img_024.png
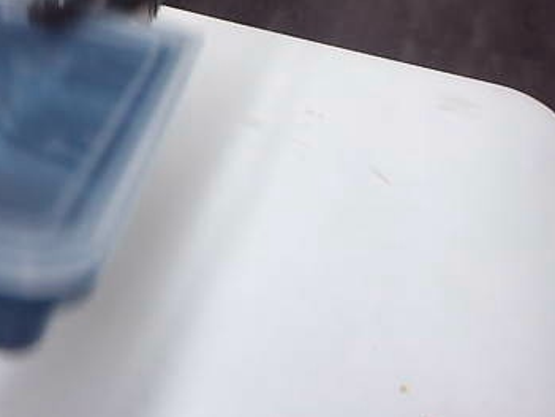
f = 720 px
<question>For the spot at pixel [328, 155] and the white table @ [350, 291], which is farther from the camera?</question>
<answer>spot at pixel [328, 155]</answer>
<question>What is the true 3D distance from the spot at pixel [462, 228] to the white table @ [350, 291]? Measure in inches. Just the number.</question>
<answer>3.2</answer>
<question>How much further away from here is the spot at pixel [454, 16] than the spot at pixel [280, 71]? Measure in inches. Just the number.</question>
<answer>51.4</answer>
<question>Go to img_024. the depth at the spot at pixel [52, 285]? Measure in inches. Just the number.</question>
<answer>5.4</answer>
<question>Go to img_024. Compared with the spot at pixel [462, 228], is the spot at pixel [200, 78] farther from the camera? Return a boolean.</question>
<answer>True</answer>
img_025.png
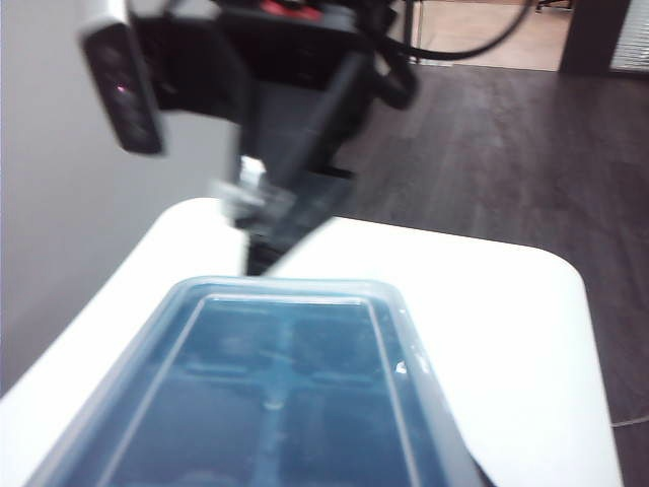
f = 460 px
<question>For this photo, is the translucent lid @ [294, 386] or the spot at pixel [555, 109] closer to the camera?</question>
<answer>translucent lid @ [294, 386]</answer>
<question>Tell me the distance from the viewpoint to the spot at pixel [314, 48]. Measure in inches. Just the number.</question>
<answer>7.0</answer>
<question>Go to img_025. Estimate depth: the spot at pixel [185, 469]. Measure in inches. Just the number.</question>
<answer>8.2</answer>
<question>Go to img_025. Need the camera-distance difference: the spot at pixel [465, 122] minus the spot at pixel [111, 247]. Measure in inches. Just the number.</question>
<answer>52.5</answer>
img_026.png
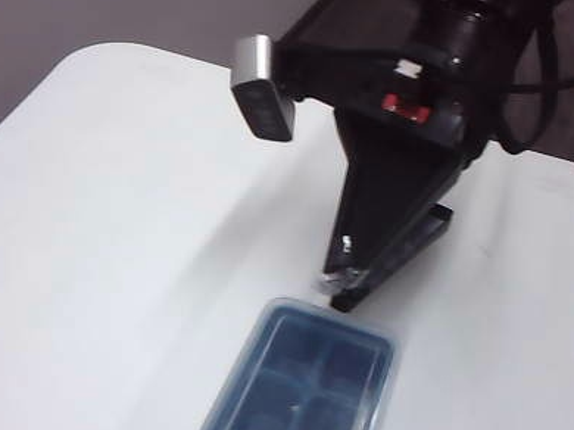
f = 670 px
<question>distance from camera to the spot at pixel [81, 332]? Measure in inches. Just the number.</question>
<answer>13.5</answer>
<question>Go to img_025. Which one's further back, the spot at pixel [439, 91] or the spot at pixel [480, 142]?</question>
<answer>spot at pixel [439, 91]</answer>
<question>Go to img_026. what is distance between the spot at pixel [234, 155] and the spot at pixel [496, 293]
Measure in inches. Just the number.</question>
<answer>7.8</answer>
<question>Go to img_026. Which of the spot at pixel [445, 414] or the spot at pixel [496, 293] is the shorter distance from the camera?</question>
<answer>spot at pixel [445, 414]</answer>
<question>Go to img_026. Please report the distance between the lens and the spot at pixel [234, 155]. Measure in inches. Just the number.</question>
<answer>18.4</answer>
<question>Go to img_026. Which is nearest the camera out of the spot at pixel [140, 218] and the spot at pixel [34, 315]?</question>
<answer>spot at pixel [34, 315]</answer>
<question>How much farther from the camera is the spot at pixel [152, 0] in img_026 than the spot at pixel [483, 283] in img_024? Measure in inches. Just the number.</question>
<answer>32.1</answer>
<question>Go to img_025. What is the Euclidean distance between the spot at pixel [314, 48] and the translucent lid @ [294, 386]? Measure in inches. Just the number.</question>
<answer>6.6</answer>
